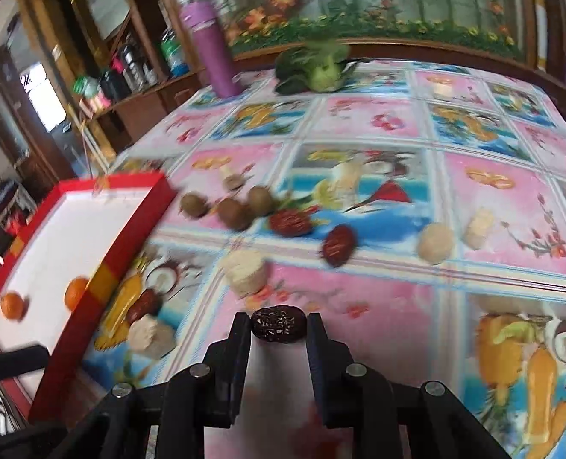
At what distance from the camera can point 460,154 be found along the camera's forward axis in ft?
0.69

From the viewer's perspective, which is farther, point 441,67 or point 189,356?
point 441,67

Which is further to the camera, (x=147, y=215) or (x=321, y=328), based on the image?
(x=147, y=215)

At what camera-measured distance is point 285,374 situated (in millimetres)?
118

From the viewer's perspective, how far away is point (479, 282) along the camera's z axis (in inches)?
4.94

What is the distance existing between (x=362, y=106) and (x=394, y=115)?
0.171 ft

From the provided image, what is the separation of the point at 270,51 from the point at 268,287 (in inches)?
50.63

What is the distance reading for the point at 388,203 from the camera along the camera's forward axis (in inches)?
7.32

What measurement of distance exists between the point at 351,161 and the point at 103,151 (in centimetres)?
225.7

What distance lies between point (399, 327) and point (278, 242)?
0.10 m

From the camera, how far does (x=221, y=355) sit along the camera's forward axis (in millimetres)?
84

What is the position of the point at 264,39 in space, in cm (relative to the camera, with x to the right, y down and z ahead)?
(-8.8, -97.2, 108.0)

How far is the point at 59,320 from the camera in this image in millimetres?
165

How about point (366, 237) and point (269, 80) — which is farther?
point (269, 80)

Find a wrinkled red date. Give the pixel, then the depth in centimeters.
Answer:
(279, 325), 12.0 centimeters

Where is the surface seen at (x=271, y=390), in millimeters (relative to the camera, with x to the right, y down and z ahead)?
(-6, 80, 114)

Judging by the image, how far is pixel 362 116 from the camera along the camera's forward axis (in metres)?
0.29

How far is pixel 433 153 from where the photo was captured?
0.22m
